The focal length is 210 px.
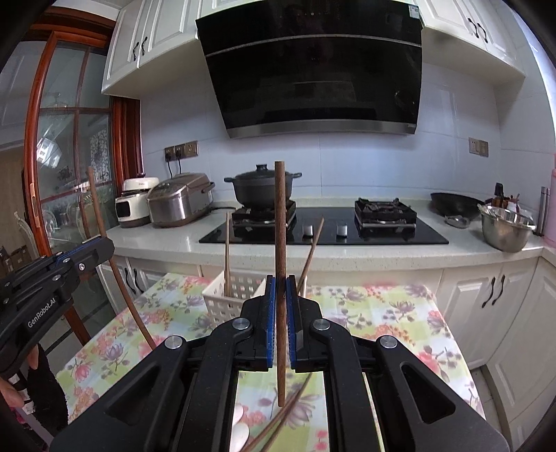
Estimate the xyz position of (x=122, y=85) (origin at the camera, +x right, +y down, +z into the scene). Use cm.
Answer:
(-90.0, -83.1, 76.8)

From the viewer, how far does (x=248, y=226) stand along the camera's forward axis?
0.775 meters

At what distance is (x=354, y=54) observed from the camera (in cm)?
59.1

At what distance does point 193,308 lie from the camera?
0.494 m

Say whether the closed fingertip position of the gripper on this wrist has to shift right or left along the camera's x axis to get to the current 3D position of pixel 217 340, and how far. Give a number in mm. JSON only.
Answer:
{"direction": "left", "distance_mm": 24}

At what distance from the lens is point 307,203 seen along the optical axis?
41.60 inches

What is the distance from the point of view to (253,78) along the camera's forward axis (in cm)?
73.4

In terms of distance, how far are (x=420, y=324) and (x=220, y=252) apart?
0.549 metres

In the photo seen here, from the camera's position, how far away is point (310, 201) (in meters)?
1.064

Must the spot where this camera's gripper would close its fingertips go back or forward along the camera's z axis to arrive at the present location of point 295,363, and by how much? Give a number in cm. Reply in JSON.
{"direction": "back", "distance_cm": 6.3}

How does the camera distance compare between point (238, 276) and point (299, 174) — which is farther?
point (299, 174)

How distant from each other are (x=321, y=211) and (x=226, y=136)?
65.5 cm

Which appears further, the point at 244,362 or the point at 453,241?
the point at 453,241

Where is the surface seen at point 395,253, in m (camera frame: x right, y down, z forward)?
(0.303, 0.061, 0.499)

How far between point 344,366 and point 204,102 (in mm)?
1316

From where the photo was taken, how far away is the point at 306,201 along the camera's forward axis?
3.511 feet

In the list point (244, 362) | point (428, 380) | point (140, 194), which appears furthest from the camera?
point (140, 194)

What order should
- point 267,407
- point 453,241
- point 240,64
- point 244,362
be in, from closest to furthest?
point 244,362
point 267,407
point 453,241
point 240,64

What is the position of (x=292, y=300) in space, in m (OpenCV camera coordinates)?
(0.006, 0.033, 0.098)

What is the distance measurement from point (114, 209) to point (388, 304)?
1712 millimetres

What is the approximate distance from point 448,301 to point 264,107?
1045mm

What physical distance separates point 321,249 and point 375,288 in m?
0.184

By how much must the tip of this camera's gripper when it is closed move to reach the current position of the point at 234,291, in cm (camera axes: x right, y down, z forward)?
(-8.5, 7.7, 25.3)

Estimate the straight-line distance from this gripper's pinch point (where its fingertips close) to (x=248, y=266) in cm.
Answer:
45.3

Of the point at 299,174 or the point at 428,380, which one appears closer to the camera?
the point at 428,380

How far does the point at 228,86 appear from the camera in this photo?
0.770m

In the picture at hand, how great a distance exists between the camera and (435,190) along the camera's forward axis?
92.1cm
